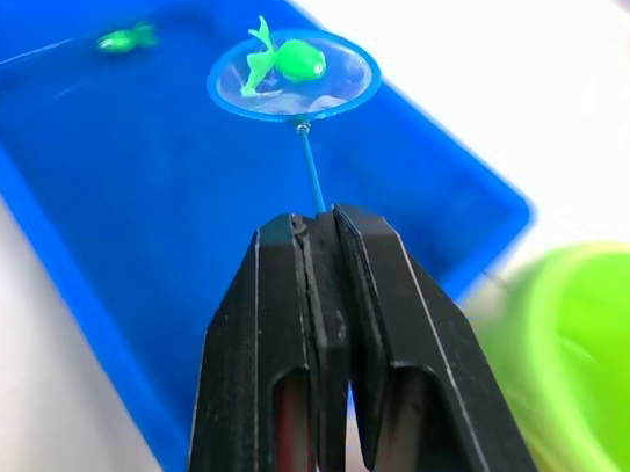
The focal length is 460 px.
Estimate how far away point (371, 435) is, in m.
0.063
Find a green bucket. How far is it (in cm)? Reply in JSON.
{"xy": [571, 347], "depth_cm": 22.2}
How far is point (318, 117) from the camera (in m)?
0.191
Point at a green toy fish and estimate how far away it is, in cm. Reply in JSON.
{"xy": [298, 60], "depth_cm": 19.4}
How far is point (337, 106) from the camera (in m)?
0.187
